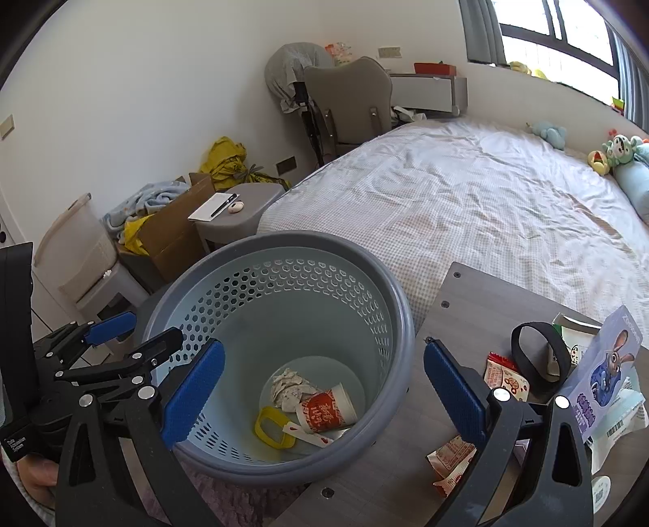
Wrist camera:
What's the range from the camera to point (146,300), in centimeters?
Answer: 74.0 cm.
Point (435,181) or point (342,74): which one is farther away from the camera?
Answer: Point (342,74).
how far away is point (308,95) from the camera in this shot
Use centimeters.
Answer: 112.5 cm.
